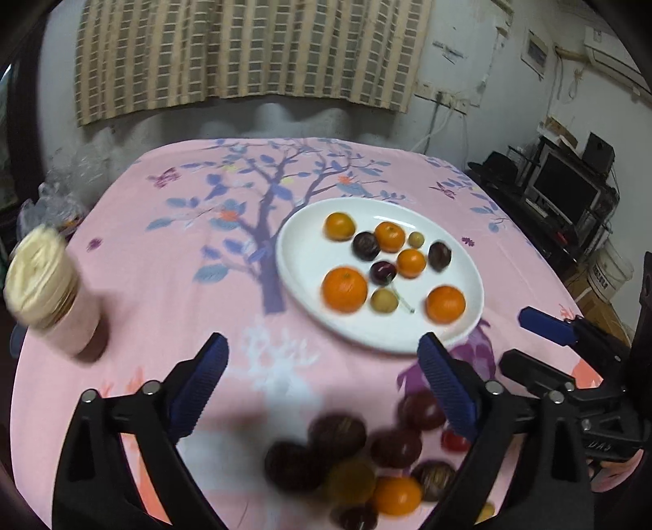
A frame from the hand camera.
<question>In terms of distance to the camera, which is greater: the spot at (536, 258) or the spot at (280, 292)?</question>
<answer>The spot at (536, 258).</answer>
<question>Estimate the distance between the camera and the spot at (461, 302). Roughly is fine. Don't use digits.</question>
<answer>Twenty-three centimetres.</answer>
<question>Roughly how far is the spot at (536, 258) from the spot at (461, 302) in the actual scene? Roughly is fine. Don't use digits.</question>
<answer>Thirty-four centimetres.</answer>
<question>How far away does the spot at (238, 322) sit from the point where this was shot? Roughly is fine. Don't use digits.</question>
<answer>Twenty-three centimetres.</answer>
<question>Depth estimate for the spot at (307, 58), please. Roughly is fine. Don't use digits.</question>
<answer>Sixty-six centimetres.</answer>
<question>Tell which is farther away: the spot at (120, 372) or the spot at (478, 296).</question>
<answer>The spot at (478, 296).</answer>
